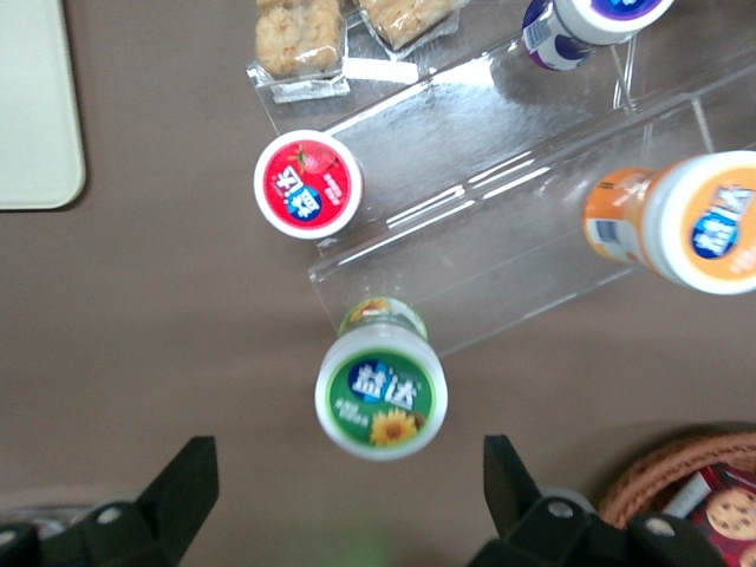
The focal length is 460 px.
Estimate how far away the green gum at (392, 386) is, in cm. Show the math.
Real span ≈ 5.4 cm
Opposite edges: (328, 352), (445, 414)
Span in pixels = sqrt((445 - 328)^2 + (414 - 352)^2) = 132 px
Depth = focal length * real span / span in pixels = 460 * 5.4 / 132 = 18.8 cm
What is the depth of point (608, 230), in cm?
22.8
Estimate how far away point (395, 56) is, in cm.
37.6
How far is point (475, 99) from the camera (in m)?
0.38
